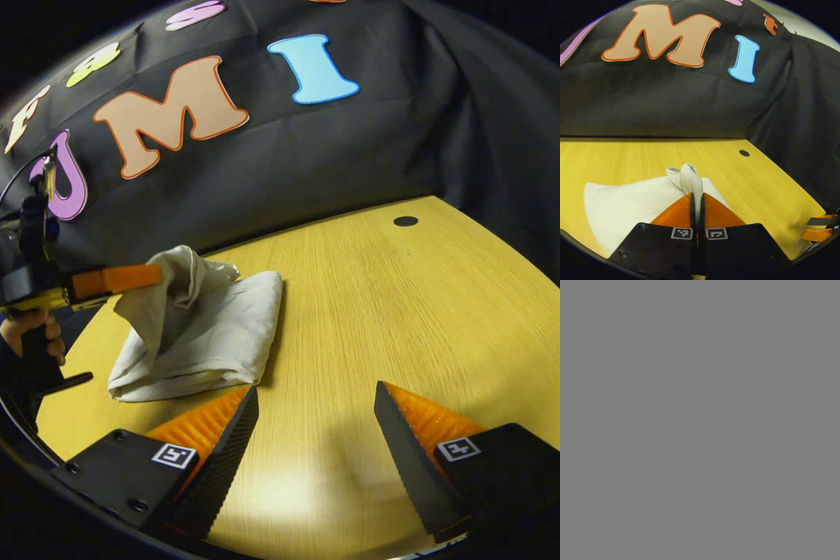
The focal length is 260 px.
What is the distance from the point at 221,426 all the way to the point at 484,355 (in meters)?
0.29

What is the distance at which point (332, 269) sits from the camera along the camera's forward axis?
20.08 inches

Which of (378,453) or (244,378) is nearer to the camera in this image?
(378,453)

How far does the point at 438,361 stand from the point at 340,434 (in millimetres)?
147

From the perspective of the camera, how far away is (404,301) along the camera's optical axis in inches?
13.51

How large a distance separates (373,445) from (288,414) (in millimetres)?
113

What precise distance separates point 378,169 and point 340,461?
754mm

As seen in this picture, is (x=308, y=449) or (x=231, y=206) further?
(x=231, y=206)

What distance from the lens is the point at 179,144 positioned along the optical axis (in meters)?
0.64

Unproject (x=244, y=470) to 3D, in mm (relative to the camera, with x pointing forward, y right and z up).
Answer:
(205, -50, -245)

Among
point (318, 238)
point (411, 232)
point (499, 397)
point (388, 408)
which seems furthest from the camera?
point (318, 238)

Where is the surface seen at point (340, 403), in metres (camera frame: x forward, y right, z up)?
(0.247, 0.065, -0.160)

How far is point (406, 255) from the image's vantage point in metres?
0.44

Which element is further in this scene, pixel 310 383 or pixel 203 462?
pixel 310 383

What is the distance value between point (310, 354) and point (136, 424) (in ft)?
1.12

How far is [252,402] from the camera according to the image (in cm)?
13.6

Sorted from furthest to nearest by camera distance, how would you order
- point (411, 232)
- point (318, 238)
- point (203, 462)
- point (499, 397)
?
point (318, 238) → point (411, 232) → point (499, 397) → point (203, 462)

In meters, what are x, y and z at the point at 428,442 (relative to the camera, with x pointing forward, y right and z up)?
(0.069, 0.059, -0.078)

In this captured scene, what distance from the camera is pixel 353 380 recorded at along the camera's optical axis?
0.878 ft

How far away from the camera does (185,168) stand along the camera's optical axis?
0.69 meters

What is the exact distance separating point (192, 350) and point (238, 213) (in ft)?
1.79

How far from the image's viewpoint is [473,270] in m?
0.32

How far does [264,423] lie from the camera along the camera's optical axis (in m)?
0.26
